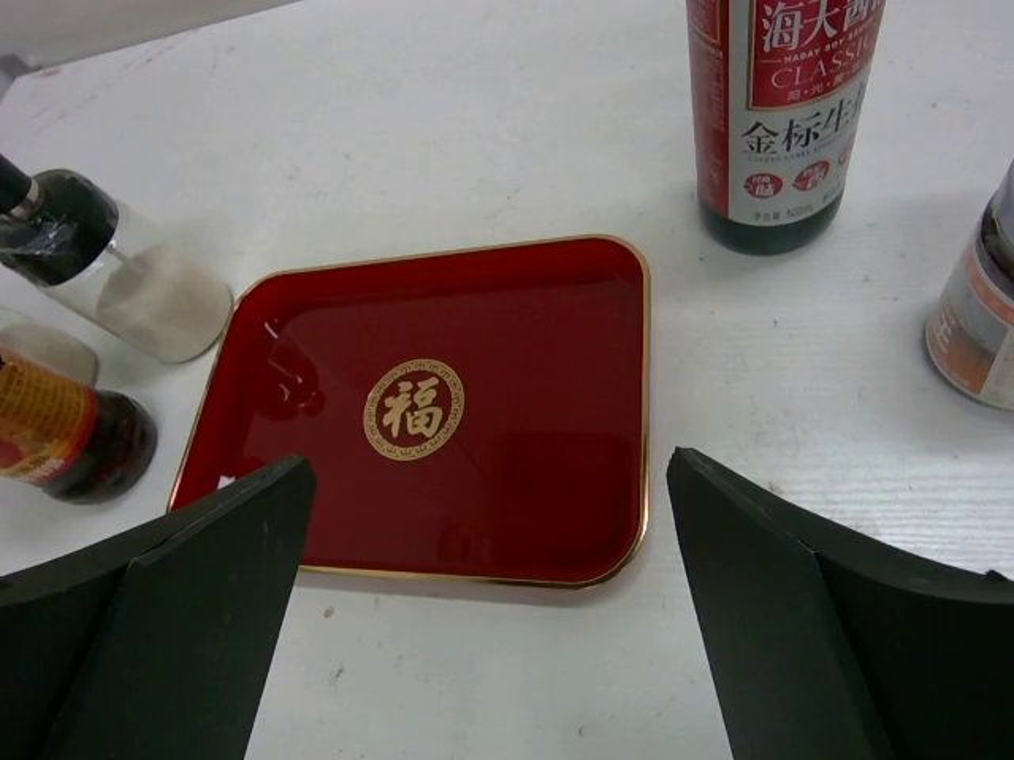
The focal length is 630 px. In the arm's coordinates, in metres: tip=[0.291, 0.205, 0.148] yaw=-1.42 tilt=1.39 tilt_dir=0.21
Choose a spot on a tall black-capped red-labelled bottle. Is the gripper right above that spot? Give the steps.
Tall black-capped red-labelled bottle: at (780, 67)
Going straight down, the gripper lands at: (593, 570)
Offset right in the image ≈ 0.094 m
Offset up in the image ≈ 0.134 m
Image right, in the arm's axes = (cos(yaw), sin(yaw)) = (cos(-1.42), sin(-1.42)) = (0.150, -0.989)
Image up, in the arm's axes = (-sin(yaw), cos(yaw)) = (0.989, 0.150)
Move = offset right · image right + offset up · image up = 0.094 · (0.150, -0.989) + 0.134 · (0.989, 0.150) = (0.147, -0.073) m
New position = tip + move = (0.291, 0.205) + (0.147, -0.073) = (0.438, 0.132) m
Length of the move = √(0.147² + (-0.073)²) = 0.164 m
Lined up (within 0.02 m)? 0.164 ≥ 0.02, so no
